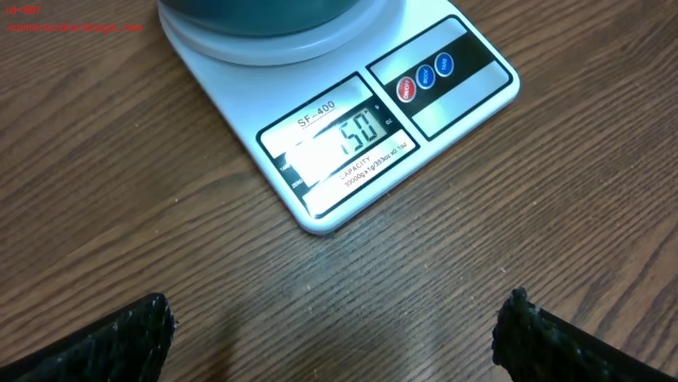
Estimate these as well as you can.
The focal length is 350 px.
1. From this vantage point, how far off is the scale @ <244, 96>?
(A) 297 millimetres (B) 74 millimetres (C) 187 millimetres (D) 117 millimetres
(C)
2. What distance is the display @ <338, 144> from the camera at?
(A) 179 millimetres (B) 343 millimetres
(A)
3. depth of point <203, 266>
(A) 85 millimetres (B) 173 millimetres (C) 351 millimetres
(B)
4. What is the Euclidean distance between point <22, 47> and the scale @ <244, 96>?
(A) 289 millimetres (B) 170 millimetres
(B)
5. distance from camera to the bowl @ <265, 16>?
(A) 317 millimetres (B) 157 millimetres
(B)
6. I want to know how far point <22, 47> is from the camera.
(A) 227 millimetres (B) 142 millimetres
(A)
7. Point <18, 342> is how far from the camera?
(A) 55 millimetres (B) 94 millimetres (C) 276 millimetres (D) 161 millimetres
(D)
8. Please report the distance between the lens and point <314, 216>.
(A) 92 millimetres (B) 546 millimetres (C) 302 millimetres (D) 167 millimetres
(D)
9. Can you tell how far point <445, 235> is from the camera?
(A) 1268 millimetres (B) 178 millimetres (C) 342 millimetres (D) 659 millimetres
(B)
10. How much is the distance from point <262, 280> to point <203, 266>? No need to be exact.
31 millimetres
